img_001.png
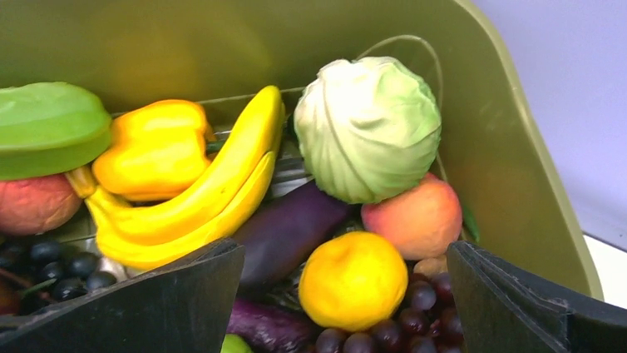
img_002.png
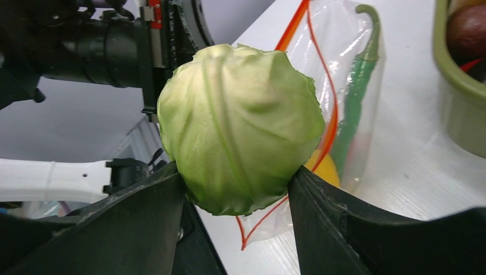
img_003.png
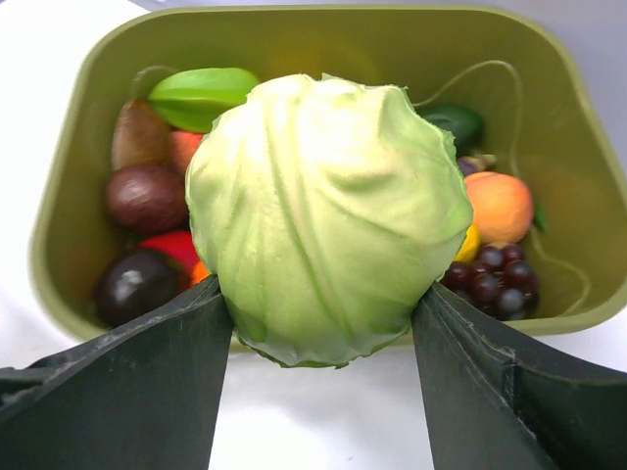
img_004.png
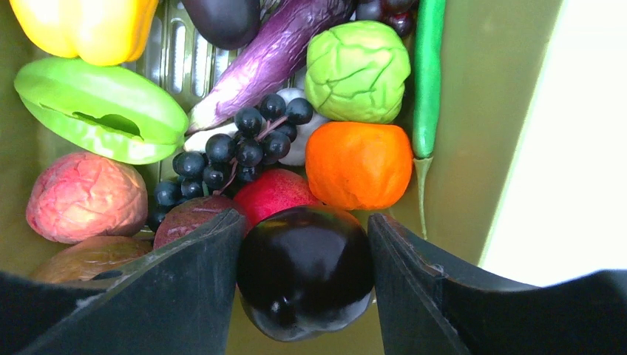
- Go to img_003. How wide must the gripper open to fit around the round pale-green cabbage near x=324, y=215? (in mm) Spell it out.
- eighty millimetres
